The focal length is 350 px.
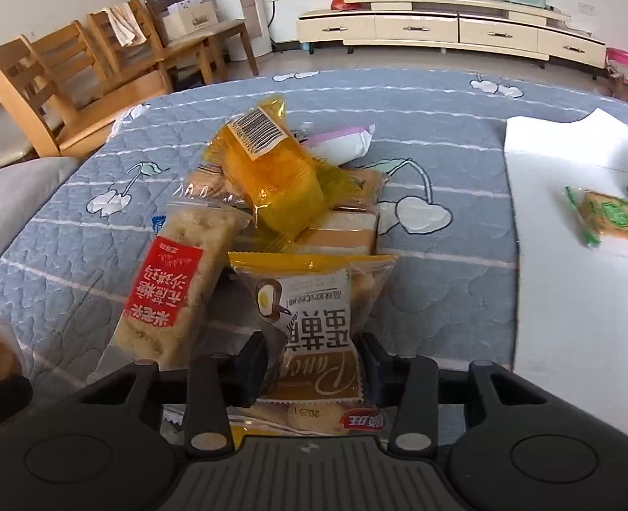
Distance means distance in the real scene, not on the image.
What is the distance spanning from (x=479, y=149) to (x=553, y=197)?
3.09 inches

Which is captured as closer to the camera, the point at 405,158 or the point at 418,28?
the point at 405,158

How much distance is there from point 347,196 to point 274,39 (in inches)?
106.44

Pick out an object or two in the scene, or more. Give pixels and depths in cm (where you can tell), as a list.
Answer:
- red-labelled packet (169, 288)
- egg-cake packet (314, 325)
- white tray (590, 335): 13.3 cm
- yellow packet (272, 180)

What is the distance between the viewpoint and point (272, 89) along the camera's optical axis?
420 millimetres

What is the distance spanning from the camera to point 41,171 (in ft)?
1.950

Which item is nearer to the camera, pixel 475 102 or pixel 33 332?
pixel 33 332

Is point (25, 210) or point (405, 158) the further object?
point (25, 210)

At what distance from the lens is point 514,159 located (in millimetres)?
238

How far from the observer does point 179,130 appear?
38.7 cm

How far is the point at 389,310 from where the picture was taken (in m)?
0.172

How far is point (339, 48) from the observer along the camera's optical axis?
224.1 cm

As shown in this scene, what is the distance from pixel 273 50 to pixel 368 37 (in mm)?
822

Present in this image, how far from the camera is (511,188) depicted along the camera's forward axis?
0.705 feet

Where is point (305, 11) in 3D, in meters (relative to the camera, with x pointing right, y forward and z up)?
(-0.065, 2.129, 1.803)

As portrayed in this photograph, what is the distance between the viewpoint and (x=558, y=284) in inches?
6.21

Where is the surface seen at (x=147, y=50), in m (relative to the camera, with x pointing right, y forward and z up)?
(-0.967, 1.596, 1.185)

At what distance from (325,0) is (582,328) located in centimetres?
265.2
